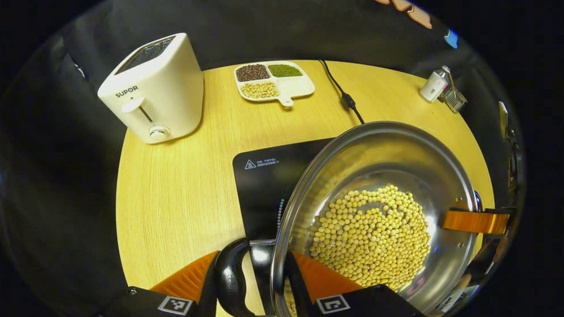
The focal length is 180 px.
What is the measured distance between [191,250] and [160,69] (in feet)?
0.872

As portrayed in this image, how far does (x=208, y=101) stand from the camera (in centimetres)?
32.7

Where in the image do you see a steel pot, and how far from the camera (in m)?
(390, 158), 0.202 m

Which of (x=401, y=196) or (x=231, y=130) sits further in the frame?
(x=231, y=130)

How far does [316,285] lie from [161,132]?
283 mm

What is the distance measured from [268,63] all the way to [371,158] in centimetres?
36.0

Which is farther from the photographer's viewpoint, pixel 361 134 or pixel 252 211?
pixel 252 211

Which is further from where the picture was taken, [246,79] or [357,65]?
[357,65]

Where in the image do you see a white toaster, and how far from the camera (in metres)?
(152, 87), 0.158 metres

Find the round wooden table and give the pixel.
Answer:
(164, 198)

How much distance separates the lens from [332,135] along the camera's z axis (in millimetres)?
309

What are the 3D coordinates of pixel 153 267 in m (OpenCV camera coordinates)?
(-0.185, 0.179, 0.167)

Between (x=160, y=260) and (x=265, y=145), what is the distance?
26.1 centimetres

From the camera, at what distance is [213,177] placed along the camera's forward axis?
0.249 meters

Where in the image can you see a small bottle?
(434,84)

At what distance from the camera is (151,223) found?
0.662 feet

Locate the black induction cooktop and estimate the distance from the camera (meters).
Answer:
[265, 180], 0.210 meters

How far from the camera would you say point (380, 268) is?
0.160m

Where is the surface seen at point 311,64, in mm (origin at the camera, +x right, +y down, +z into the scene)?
(87, -289, 424)

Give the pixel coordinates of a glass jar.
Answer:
[454, 99]

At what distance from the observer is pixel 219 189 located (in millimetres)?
242

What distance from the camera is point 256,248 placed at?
0.173 m

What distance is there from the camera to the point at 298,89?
13.64 inches
